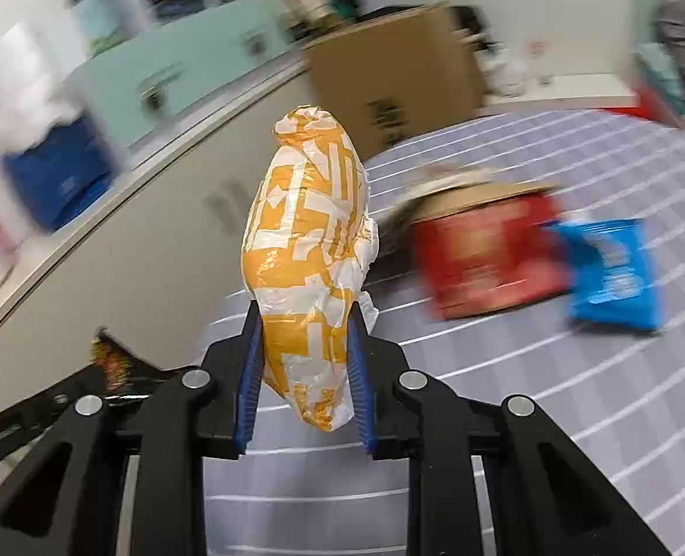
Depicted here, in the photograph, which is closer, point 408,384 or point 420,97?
point 408,384

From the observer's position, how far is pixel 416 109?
3.159 ft

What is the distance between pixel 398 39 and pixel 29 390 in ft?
3.974

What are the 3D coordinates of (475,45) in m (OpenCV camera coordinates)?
(0.545, -0.870, 1.110)

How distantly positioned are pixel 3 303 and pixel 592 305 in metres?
0.768

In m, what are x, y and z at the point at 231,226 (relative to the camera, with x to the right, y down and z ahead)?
(-0.276, -0.126, 0.863)

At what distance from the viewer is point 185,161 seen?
72.3cm

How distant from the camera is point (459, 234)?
221 mm

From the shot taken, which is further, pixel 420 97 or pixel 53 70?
pixel 420 97

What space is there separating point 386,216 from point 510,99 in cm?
132.6

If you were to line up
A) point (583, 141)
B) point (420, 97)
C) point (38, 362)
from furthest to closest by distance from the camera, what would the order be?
point (420, 97) → point (38, 362) → point (583, 141)

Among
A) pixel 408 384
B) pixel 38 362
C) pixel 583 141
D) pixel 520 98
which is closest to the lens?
pixel 408 384

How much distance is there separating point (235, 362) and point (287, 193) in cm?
6.0

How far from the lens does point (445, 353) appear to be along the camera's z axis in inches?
8.75

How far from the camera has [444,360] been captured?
21.8 cm

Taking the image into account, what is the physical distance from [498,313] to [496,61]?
1347 millimetres

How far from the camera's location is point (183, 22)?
71.4 centimetres

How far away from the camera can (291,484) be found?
0.187 m

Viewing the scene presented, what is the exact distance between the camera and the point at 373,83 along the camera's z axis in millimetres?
952

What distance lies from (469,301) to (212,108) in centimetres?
90.9

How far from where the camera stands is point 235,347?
94 millimetres

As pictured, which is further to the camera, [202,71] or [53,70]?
[202,71]

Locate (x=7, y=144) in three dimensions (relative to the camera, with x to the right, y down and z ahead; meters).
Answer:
(-0.734, -0.263, 0.489)
